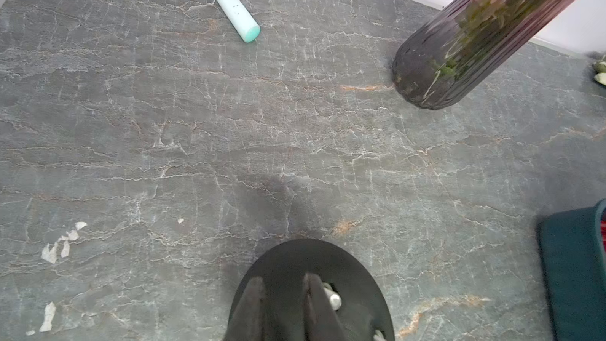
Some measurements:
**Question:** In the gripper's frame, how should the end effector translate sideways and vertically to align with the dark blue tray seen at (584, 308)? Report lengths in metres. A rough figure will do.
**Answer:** 0.32 right / 0.17 down

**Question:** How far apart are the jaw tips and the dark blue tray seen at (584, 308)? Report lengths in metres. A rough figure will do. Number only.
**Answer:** 0.38

